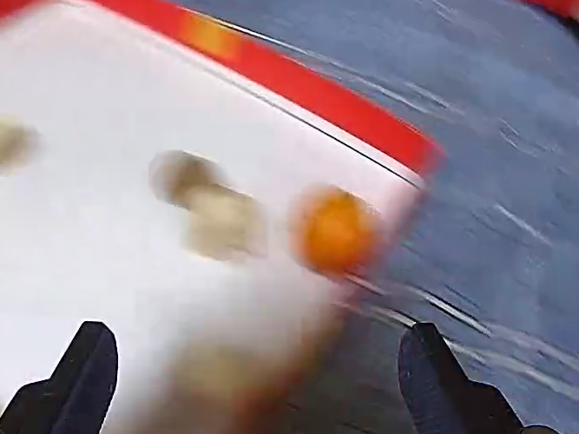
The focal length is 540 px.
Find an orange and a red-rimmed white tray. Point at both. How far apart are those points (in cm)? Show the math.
Orange: pixel (334, 237), depth ≈ 19.6 cm
Red-rimmed white tray: pixel (117, 76), depth ≈ 27.9 cm
Difference across the image ≈ 13.1 cm
Depth difference = 27.9 - 19.6 = 8.3 cm
Total distance = √(difference across the image² + depth difference²) = √(13.1² + 8.3²) = 15.5 cm
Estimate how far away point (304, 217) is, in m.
0.204
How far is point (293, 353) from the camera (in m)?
0.188
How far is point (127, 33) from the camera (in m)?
0.309
